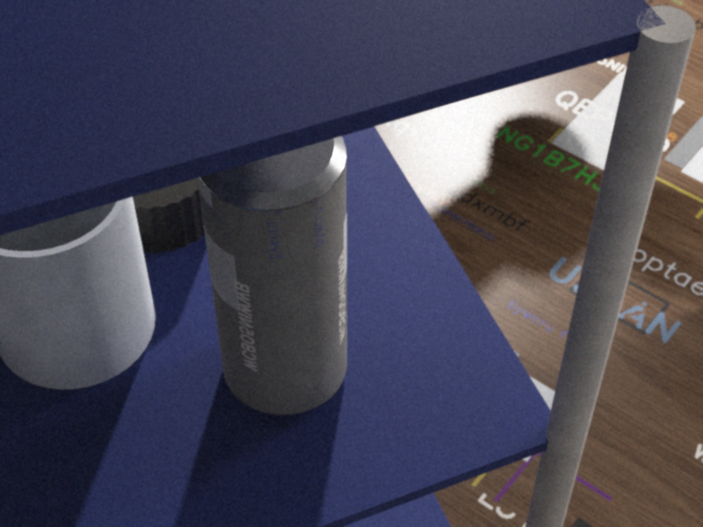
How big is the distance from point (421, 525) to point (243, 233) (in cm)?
34.6

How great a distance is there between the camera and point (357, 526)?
0.727m

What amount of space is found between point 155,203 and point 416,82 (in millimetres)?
247

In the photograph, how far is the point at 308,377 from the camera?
0.500 m

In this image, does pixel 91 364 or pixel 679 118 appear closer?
pixel 91 364

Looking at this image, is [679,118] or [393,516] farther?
[679,118]

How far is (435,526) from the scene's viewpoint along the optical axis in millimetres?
727

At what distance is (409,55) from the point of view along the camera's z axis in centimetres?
34.3

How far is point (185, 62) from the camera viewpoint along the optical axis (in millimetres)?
341

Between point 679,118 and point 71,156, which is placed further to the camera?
point 679,118

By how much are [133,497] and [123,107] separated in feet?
0.710

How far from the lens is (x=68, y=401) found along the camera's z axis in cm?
52.6

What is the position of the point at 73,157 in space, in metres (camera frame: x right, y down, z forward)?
(-0.071, -0.027, 0.317)

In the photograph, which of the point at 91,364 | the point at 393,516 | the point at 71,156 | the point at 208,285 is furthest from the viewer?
the point at 393,516

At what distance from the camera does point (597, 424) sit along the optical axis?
2.561 ft

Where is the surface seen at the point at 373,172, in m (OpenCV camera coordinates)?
(0.011, -0.045, 0.613)

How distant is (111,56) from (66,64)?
0.040ft

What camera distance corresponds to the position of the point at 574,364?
0.467 meters

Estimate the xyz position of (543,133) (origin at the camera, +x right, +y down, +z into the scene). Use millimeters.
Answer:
(146, -99, 949)

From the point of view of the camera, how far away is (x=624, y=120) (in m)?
0.374

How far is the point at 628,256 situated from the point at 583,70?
0.604 m

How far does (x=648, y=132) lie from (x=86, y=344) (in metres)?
0.251

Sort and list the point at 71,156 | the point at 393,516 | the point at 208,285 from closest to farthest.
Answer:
1. the point at 71,156
2. the point at 208,285
3. the point at 393,516
